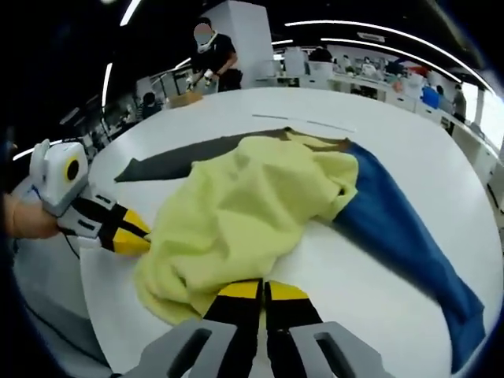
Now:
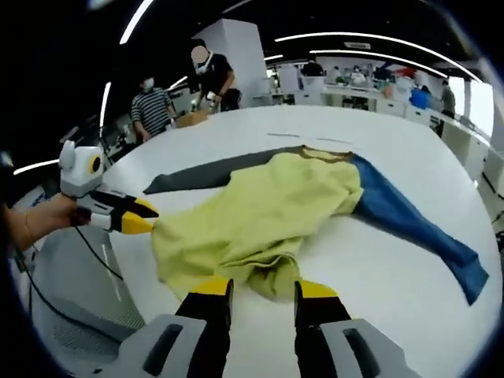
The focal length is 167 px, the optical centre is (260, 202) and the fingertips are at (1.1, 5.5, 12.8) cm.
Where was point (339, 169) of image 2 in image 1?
[329, 160]
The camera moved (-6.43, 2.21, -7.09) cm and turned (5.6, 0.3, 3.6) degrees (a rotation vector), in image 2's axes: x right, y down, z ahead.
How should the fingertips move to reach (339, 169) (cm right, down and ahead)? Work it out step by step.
Same point in image 1: (329, 160)
Lens distortion: too large to triangulate
Depth ≈ 27.8 cm
Right of the camera ≈ 14.5 cm
Down from the camera ≈ -6.1 cm
From the fingertips = (right, down, depth) - fingertips = (14.5, -6.1, 27.8) - (1.1, 5.5, 12.8) = (13.4, -11.6, 15.0) cm
Would the fingertips close on that exact spot? no
